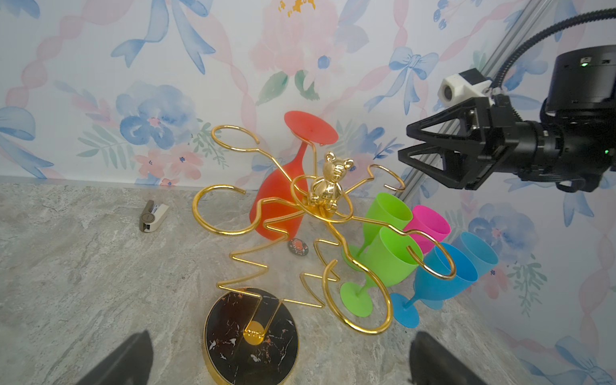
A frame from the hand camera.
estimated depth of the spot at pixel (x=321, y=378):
43.6 cm.
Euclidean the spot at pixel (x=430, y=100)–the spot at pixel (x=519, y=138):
51.9 cm.
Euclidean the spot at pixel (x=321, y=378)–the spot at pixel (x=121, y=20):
63.3 cm.
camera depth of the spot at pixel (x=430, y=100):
80.0 cm.
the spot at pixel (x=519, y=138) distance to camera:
32.6 cm.
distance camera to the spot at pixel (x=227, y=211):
61.6 cm.
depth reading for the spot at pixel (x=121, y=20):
41.2 cm.
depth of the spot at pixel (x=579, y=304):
63.6 cm.
